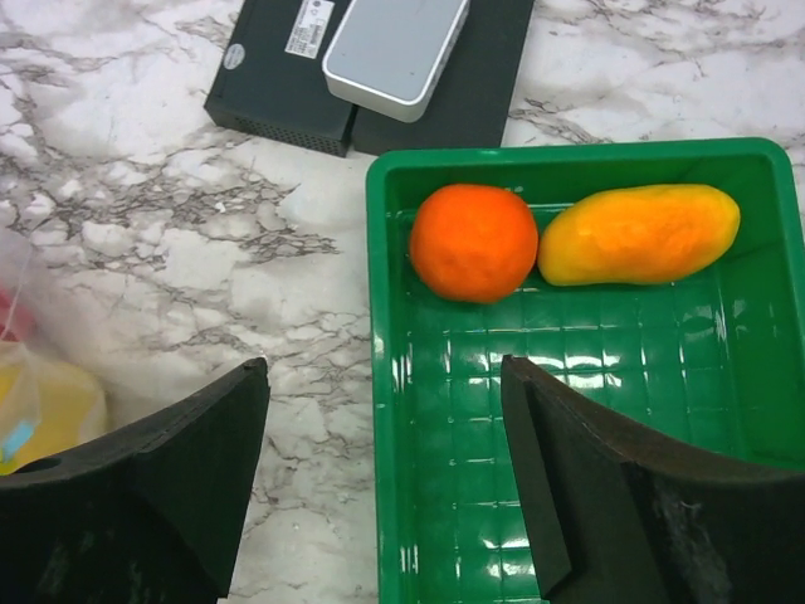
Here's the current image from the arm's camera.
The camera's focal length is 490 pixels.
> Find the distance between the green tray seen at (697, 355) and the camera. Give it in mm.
325
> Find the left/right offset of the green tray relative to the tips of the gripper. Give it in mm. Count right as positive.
200
